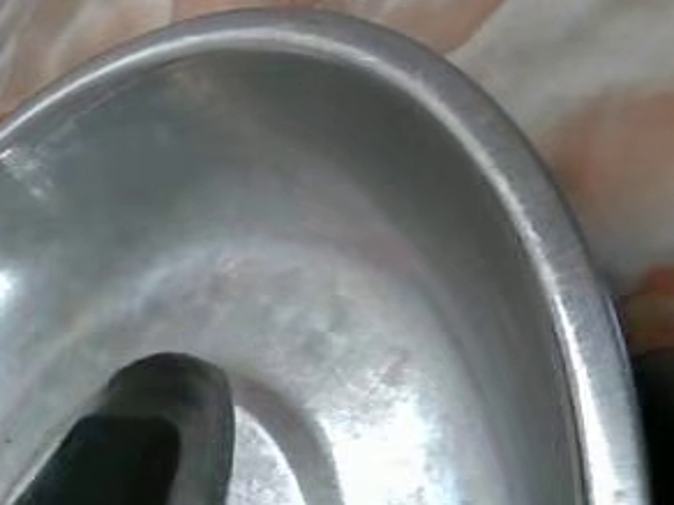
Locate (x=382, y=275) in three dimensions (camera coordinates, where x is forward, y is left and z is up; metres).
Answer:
(0.143, -0.007, -0.004)

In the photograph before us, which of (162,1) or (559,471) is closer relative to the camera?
(559,471)

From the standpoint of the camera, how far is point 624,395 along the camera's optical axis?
0.08m

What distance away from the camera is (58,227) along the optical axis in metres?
0.19

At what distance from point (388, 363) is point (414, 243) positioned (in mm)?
19

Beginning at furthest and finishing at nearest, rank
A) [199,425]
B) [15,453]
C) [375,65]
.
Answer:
[15,453] > [375,65] > [199,425]

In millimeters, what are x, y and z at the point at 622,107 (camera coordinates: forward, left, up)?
(137, -41, 21)

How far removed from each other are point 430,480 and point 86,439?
0.208 feet

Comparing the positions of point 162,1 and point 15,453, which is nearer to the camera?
point 15,453

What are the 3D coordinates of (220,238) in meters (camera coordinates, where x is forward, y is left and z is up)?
(0.170, 0.021, 0.002)

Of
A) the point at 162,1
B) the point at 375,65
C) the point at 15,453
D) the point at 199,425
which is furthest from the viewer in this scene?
the point at 162,1

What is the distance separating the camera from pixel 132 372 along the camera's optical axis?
9.0 centimetres

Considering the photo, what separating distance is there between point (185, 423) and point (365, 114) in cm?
6.0

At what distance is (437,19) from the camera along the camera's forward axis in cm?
17.4

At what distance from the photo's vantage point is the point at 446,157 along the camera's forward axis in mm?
112

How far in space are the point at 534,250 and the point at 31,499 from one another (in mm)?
52

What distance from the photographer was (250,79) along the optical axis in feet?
0.48

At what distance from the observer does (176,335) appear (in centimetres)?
17.8

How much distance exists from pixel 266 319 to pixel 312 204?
0.077ft

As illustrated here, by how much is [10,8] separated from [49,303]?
176mm

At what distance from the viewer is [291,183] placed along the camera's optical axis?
0.500 ft

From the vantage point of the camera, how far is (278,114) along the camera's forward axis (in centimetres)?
14.7

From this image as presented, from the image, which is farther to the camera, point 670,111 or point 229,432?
point 670,111
